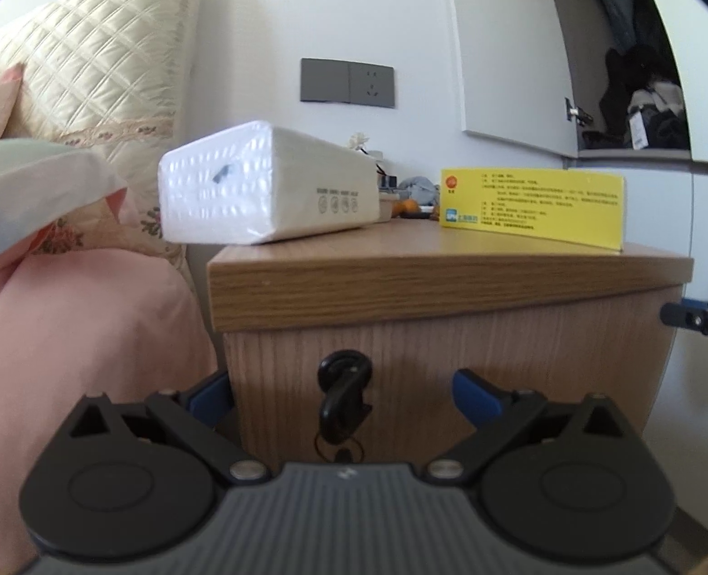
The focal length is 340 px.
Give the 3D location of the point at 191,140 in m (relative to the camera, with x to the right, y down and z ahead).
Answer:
(-0.269, -0.247, 0.473)

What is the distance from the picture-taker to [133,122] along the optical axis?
328 millimetres

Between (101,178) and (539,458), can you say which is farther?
(101,178)

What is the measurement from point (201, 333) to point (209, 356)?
0.090ft

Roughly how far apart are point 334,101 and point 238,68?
18.4 centimetres

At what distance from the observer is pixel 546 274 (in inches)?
5.58

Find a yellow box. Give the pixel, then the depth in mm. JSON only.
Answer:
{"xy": [530, 207], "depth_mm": 227}

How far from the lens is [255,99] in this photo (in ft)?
1.605

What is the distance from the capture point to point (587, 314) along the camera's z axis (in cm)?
17.1

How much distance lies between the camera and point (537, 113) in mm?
609

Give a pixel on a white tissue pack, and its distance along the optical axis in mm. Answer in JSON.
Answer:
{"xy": [261, 187], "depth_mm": 144}

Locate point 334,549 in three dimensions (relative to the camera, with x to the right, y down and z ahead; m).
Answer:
(-0.003, 0.040, 0.039)

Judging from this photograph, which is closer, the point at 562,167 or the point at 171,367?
the point at 171,367

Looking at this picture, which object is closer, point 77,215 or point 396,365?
point 396,365

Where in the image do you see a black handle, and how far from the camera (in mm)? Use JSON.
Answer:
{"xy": [344, 390], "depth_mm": 112}

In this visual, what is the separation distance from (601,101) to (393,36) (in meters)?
0.639

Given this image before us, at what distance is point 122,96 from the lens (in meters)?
0.311

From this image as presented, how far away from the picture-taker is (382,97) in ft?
1.787

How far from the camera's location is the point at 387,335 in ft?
0.454

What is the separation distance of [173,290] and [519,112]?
730 millimetres
